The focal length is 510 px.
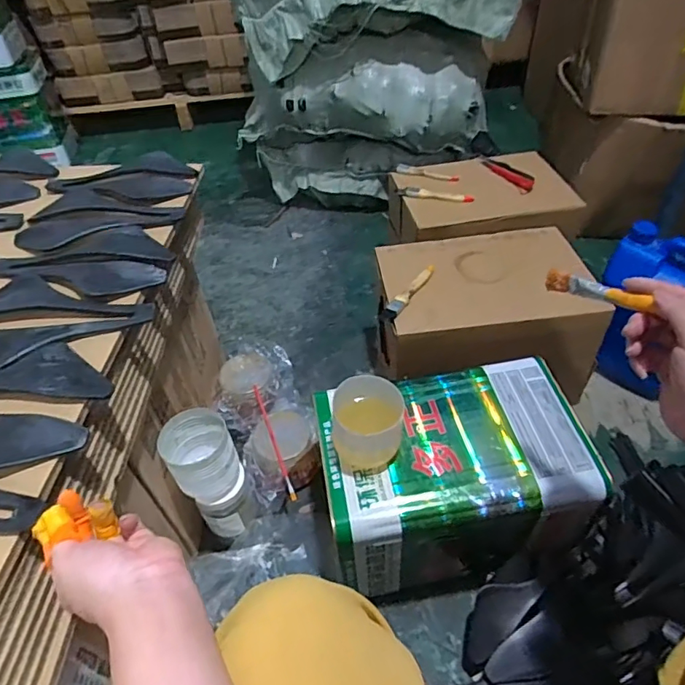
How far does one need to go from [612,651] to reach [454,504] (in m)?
0.339

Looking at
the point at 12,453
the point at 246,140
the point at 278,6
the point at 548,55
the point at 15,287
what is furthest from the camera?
the point at 548,55

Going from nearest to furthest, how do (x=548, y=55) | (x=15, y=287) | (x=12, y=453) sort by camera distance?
(x=12, y=453), (x=15, y=287), (x=548, y=55)

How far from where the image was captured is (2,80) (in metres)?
1.477

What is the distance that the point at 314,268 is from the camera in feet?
4.226

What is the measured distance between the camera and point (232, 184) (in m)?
1.544

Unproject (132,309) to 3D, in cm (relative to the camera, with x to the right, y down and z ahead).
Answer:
(-24.1, -3.8, 58.3)

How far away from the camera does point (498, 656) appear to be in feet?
2.104

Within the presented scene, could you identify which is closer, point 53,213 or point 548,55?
point 53,213

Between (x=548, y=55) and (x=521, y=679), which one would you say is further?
(x=548, y=55)

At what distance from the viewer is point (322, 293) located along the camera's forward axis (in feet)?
4.021

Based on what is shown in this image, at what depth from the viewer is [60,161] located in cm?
166.0

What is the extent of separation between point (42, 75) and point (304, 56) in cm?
96.6

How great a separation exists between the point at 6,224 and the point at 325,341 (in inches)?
24.43

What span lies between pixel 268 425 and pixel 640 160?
2.879ft

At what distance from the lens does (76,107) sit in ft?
5.857

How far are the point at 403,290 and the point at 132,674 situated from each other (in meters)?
0.650

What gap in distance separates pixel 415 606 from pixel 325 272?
792mm

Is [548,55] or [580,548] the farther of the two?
[548,55]

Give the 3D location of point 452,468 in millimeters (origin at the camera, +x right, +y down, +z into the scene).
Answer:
(136, 157, 631)

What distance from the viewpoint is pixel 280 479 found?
2.675ft

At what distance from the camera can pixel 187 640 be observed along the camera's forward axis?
0.305 metres

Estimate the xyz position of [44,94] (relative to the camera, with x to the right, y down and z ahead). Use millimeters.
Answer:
(-955, -796, 1629)
